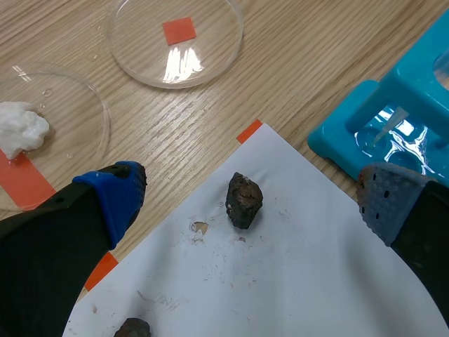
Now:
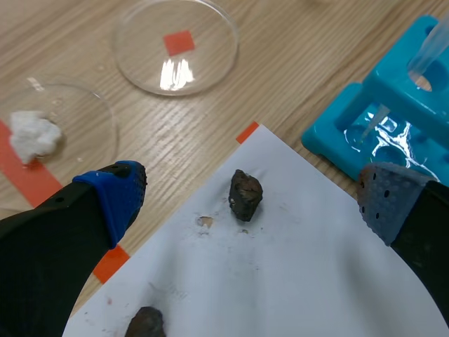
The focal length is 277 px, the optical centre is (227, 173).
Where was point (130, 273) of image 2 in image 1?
[118, 280]
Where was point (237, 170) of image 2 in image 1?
[236, 174]
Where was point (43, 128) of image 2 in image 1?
[29, 121]
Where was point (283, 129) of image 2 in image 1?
[287, 129]
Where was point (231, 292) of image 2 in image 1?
[225, 305]
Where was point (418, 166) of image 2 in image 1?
[434, 174]
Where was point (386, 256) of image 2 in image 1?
[395, 272]
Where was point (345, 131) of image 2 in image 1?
[356, 134]
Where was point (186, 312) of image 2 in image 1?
[176, 325]
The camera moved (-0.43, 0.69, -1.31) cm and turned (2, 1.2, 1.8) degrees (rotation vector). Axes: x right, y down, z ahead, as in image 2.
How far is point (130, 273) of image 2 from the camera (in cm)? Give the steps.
Match in image 1: (118, 280)
Lens distortion: small
Corrected for the turn = (118, 280) rotated by (-2, -1.2, -1.8) degrees = (113, 296)
Shift in y = 296 − 273 = 23 px
Pixels from centre = 296 − 173 = 123 px
Depth = (focal length × move down − pixels from centre × move ahead) / shift = (277 × 0.69 − 123 × (-1.31)) / 23 = (191.13 − (-161.13)) / 23 = 352.26 / 23 = 15.3 cm
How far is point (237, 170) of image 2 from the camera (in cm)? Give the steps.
Match in image 1: (236, 174)
Lens distortion: small
Corrected for the turn = (236, 174) rotated by (-2, -1.2, -1.8) degrees = (230, 183)
Shift in y = 183 − 170 = 13 px
Pixels from centre = 183 − 173 = 10 px
Depth = (focal length × move down − pixels from centre × move ahead) / shift = (277 × 0.69 − 10 × (-1.31)) / 13 = (191.13 − (-13.1)) / 13 = 204.23 / 13 = 15.7 cm
